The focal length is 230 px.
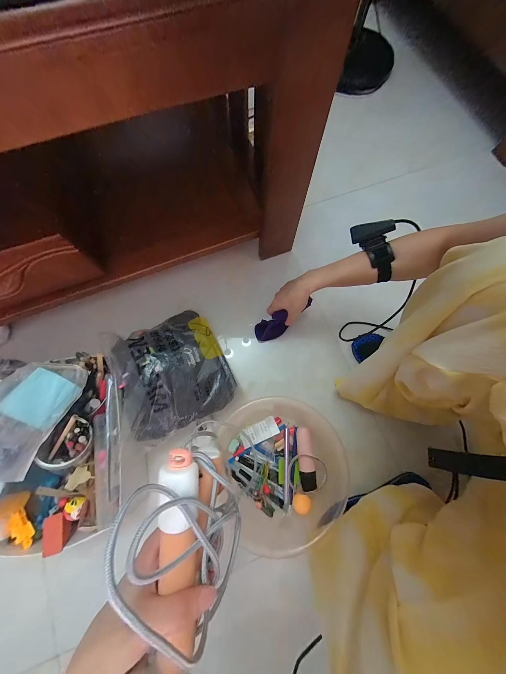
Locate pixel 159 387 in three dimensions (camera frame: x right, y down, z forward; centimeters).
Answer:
(-18.2, 9.9, 45.5)

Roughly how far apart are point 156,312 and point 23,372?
0.365 metres

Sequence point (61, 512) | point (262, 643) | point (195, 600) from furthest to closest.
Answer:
1. point (262, 643)
2. point (61, 512)
3. point (195, 600)

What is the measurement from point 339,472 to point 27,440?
59.6 cm

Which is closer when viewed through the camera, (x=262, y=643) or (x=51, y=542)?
(x=51, y=542)

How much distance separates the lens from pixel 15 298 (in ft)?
1.694

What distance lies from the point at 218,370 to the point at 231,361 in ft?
0.332

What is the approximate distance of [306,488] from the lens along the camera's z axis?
505mm

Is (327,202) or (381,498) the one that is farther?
(327,202)

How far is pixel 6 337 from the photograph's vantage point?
608 mm

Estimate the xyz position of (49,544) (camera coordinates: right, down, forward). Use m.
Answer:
(-0.347, 0.353, 0.395)

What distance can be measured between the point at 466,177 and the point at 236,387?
115.0 cm

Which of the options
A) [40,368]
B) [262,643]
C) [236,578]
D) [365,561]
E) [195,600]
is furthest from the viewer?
[236,578]

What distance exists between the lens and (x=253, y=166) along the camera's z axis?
0.451 metres

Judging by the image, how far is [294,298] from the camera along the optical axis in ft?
1.559

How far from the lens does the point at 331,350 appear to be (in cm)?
62.5

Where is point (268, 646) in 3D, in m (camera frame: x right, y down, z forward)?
(0.031, 0.627, 0.470)

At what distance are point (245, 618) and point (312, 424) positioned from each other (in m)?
0.433

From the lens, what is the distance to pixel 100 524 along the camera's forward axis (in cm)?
40.6

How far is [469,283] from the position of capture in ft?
0.731

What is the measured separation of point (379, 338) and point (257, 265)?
38.9cm

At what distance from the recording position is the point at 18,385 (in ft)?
1.162
